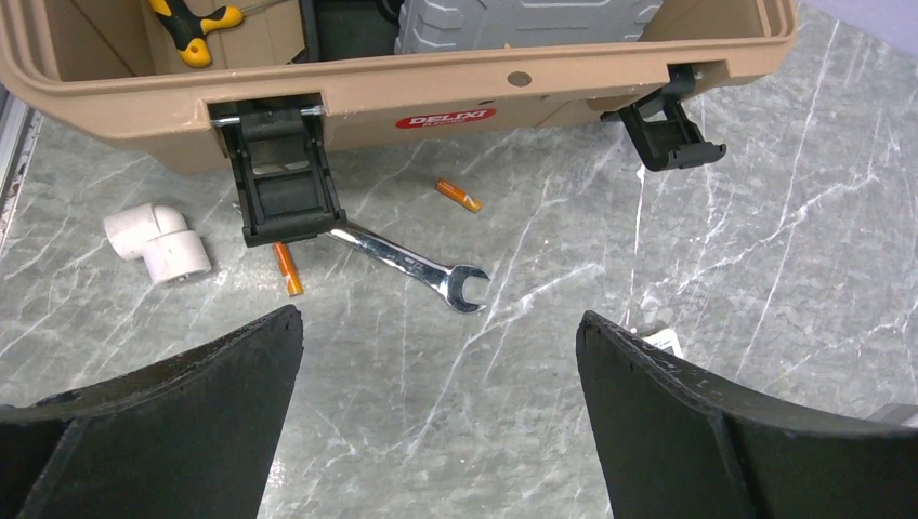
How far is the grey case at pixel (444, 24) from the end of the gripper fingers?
~8.7 inches
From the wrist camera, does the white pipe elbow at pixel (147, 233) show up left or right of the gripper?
left
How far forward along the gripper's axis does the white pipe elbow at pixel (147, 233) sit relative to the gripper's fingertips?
~5.1 inches
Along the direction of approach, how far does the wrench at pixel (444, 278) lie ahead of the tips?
~6.4 inches
